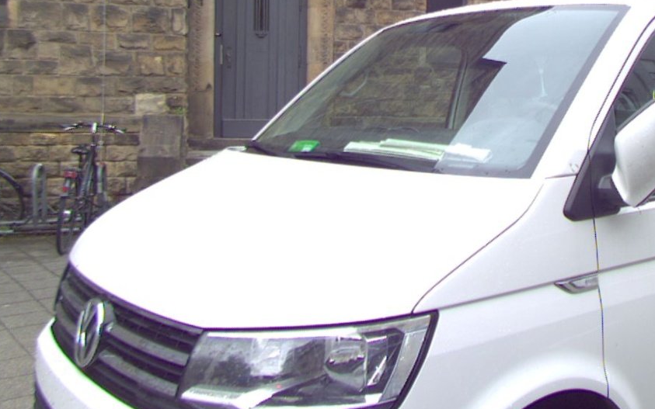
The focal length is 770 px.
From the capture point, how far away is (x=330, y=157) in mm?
2496

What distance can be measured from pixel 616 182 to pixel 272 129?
1.43 m

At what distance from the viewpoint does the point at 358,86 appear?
11.7 ft

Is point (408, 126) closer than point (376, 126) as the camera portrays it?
Yes

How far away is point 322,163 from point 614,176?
128 cm

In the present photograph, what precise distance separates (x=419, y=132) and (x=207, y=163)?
791 mm

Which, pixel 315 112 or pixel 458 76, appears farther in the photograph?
pixel 458 76

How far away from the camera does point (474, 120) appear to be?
8.23 feet

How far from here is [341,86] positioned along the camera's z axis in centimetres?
345

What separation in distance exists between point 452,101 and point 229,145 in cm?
139

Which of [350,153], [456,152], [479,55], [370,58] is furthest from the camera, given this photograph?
[479,55]

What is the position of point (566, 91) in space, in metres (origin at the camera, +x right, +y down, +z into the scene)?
(0.69, -0.31, 2.15)

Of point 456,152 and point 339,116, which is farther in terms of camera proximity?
point 339,116

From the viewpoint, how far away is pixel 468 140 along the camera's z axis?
2.31 meters

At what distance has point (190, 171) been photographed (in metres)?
2.88

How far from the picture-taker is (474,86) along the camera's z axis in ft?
12.8

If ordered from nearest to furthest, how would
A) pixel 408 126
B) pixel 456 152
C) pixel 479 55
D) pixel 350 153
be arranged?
pixel 456 152
pixel 350 153
pixel 408 126
pixel 479 55

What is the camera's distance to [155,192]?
8.94 feet

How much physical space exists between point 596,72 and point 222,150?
1.64 m

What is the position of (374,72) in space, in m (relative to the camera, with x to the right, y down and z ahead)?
(0.22, -0.57, 3.41)

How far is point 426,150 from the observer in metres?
2.24

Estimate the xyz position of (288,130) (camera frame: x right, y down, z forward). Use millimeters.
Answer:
(-155, -306, 3320)

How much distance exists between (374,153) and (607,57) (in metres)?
0.78
